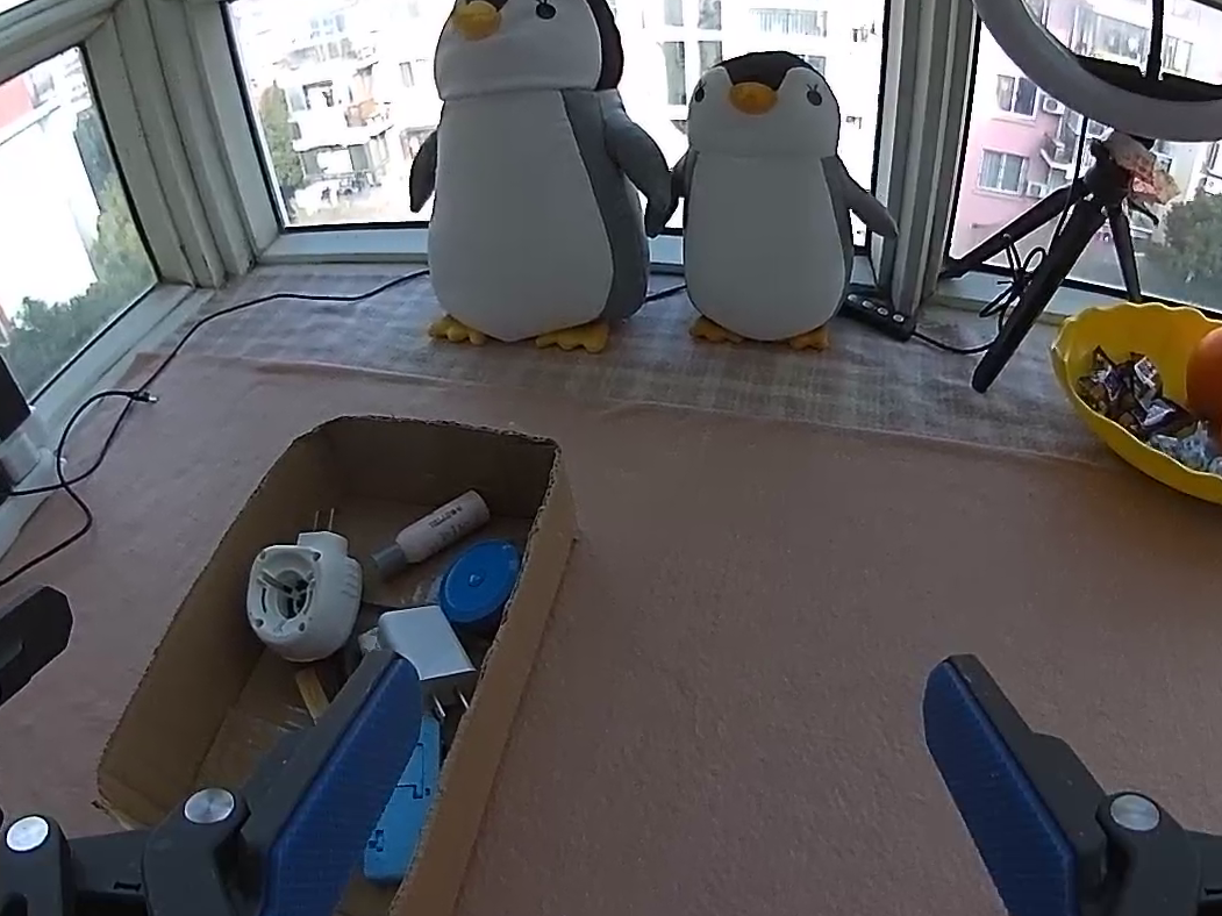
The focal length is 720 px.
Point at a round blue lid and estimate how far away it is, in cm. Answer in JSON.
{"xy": [476, 588], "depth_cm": 34.4}
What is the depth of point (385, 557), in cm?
36.4
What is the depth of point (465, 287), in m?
0.525
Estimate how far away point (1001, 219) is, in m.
0.525
